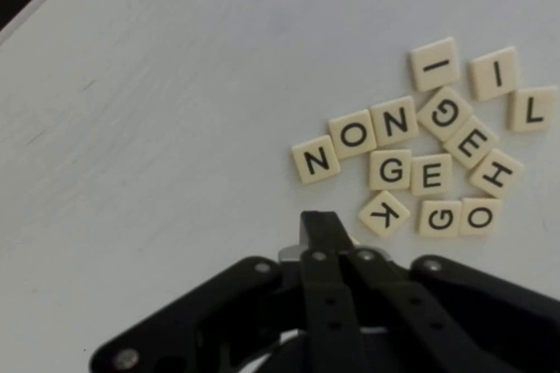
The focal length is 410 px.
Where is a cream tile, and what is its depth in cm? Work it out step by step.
Location: (385, 213)
Opposite edges: (370, 228), (398, 200)
Apparent size = √((398 − 370)² + (228 − 200)²) = 40 px
Physical size ≈ 1.9 cm
Depth = focal length × physical size / apparent size = 410 × 1.9 / 40 = 19.5 cm
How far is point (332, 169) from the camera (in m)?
0.19
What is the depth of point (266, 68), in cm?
18.3
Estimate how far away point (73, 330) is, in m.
0.23
